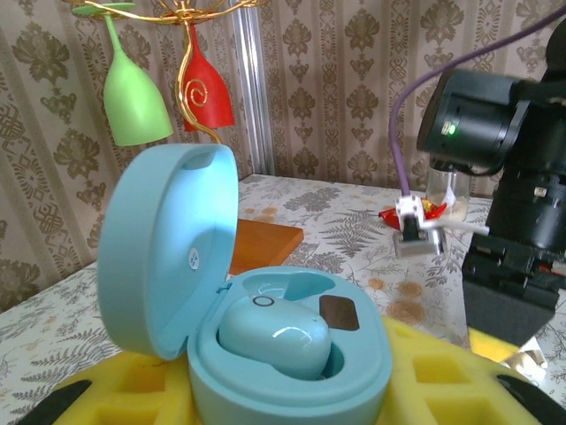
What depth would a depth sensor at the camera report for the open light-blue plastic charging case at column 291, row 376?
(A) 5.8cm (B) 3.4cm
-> (A)
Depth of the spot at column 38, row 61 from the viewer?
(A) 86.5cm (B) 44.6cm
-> (B)
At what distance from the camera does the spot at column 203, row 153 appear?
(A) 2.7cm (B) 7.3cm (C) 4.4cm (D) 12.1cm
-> (B)
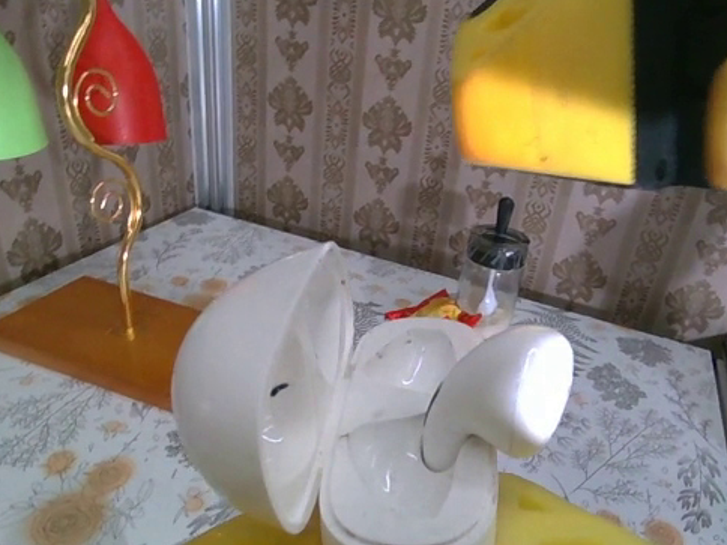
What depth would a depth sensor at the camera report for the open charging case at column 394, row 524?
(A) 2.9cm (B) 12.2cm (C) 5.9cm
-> (C)
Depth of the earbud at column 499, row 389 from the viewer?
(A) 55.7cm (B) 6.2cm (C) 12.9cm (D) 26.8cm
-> (B)
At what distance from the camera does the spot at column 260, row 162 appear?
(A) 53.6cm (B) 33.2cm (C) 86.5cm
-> (C)
